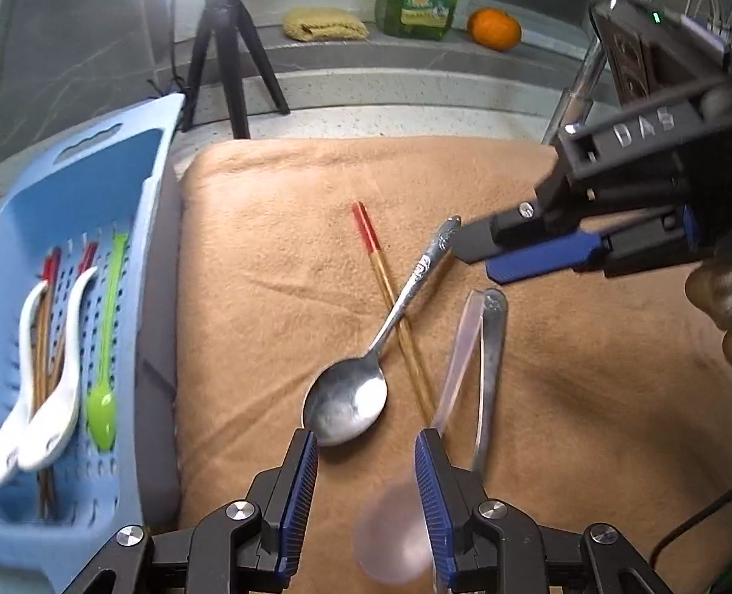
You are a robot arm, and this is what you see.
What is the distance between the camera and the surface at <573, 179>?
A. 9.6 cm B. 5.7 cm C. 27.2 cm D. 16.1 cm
A
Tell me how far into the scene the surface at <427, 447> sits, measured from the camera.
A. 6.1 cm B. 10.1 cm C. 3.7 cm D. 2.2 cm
B
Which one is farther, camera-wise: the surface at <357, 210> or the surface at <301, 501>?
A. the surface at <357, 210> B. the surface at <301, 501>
A
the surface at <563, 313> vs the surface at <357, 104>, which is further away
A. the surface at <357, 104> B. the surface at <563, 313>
A
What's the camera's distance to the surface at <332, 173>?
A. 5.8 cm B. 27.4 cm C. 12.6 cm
B
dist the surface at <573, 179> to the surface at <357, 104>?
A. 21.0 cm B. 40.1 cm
B
